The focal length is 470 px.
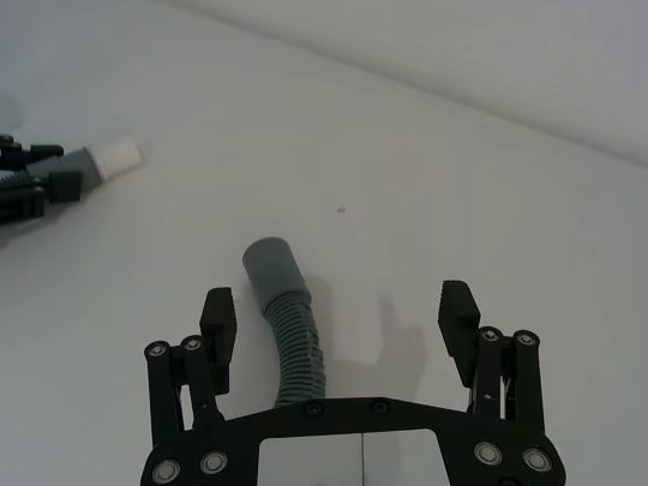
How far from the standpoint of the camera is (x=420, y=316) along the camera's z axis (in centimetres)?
25.2

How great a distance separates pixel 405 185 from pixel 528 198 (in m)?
0.080

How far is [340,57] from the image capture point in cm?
39.5

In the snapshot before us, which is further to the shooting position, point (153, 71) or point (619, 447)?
point (153, 71)

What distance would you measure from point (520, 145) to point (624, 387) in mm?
173

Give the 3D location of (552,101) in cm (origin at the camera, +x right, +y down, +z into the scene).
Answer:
(16.5, -10.2, 34.2)

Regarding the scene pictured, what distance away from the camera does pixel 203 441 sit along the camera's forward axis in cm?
10.9

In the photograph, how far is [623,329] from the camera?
25.0 centimetres

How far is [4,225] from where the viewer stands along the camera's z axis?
27.7 centimetres

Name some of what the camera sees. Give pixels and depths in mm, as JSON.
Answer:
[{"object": "long hose", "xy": [297, 353], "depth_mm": 212}]

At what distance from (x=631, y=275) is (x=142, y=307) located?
0.905 ft

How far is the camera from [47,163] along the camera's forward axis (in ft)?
0.914

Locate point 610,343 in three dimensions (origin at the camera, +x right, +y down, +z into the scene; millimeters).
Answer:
(150, 53, 245)

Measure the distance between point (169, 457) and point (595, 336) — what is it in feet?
0.747

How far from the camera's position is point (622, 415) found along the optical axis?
0.222 meters

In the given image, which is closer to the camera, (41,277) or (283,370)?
(283,370)

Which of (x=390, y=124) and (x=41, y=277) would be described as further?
(x=390, y=124)

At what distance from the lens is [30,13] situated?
412 millimetres
